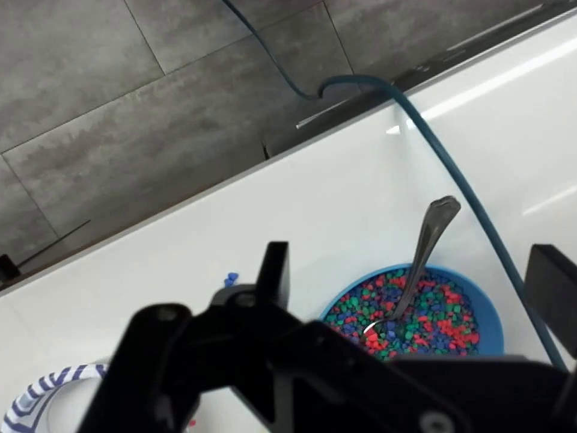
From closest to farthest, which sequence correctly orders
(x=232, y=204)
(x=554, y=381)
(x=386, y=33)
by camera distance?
(x=554, y=381), (x=232, y=204), (x=386, y=33)

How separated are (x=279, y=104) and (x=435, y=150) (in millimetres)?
911

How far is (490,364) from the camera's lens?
0.093 meters

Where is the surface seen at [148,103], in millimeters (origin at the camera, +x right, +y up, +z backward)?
(-365, 299, -1199)

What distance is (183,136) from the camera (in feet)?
4.017

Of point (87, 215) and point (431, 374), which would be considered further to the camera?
point (87, 215)

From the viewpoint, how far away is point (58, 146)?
1.212 meters

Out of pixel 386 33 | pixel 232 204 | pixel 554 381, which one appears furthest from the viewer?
pixel 386 33

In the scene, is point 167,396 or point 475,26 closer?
point 167,396

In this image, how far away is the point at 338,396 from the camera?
79 mm

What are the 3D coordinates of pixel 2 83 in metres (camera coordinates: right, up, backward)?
(-0.711, 0.333, -1.167)

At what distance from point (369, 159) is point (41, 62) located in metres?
1.079

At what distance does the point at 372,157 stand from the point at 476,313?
0.169 meters

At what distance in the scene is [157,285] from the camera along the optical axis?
40.9cm

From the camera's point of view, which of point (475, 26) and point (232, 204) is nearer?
point (232, 204)

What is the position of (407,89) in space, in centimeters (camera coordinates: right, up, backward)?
(11.1, 11.8, -40.4)

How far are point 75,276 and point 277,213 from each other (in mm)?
184

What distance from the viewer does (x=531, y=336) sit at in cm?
44.5

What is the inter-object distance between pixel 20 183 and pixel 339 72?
0.902 meters

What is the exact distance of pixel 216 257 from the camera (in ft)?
1.334

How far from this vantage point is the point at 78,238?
1.266 meters

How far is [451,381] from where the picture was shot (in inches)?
3.46

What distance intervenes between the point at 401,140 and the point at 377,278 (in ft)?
0.417
